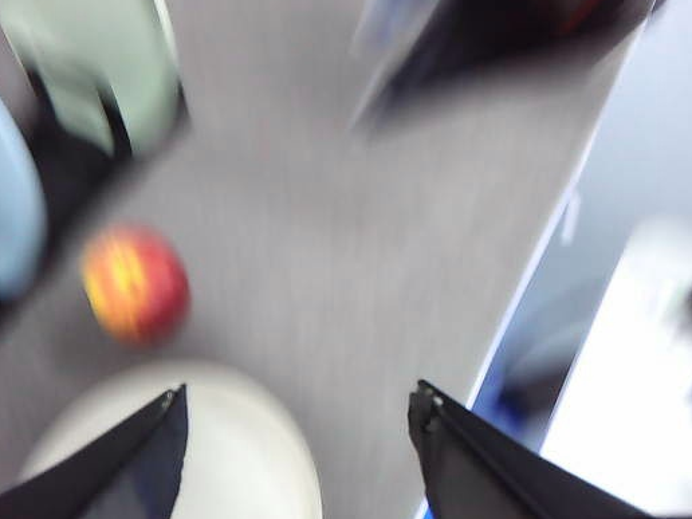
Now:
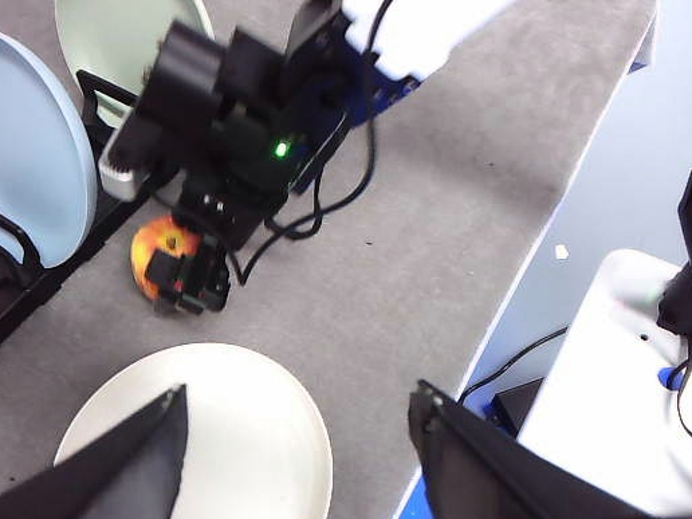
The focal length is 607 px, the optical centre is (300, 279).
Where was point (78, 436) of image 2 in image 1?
hidden
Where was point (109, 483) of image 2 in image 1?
on the gripper
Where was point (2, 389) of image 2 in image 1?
out of view
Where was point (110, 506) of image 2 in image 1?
on the gripper
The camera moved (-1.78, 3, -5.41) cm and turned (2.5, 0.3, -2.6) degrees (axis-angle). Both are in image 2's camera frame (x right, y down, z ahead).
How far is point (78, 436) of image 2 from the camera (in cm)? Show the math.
Match in image 1: hidden, so can't triangulate
Depth by eye ≈ 45.3 cm
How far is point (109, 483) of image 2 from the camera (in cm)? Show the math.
Match in image 1: it moves with the camera, so can't triangulate
Depth by eye ≈ 8.9 cm
